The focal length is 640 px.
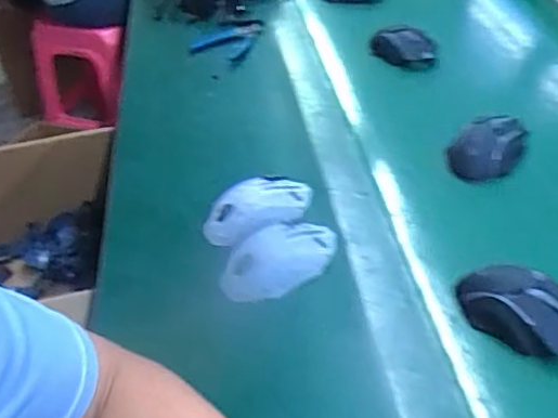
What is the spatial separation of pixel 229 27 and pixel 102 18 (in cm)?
88.3

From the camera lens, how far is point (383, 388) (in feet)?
1.68

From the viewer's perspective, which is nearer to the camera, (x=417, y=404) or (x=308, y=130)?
(x=417, y=404)

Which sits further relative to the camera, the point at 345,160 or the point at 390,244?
the point at 345,160

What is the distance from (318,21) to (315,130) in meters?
0.48

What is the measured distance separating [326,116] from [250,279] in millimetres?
320

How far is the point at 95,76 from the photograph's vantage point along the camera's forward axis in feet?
6.03

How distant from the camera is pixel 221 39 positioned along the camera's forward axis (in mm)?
1026

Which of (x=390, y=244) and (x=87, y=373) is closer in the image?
(x=87, y=373)

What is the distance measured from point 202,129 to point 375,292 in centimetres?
35.3

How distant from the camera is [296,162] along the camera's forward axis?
75.6 cm

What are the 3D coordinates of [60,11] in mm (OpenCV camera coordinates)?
(-638, -576, 1854)

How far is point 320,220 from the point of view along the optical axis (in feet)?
2.14

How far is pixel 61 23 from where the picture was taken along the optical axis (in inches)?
73.69

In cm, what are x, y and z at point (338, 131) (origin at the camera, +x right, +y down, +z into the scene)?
(7.4, -9.6, 80.4)

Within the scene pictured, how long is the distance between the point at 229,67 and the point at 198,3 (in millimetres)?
269

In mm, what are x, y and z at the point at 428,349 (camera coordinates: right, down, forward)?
(122, 115, 532)

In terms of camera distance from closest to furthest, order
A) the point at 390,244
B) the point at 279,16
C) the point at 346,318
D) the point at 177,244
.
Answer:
the point at 346,318 < the point at 390,244 < the point at 177,244 < the point at 279,16

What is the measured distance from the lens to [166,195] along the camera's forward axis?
761 mm

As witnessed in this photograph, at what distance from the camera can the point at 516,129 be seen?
73.1 centimetres

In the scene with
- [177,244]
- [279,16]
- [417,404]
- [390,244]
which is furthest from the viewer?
[279,16]

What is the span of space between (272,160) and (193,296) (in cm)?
20.9

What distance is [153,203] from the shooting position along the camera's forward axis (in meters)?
0.77
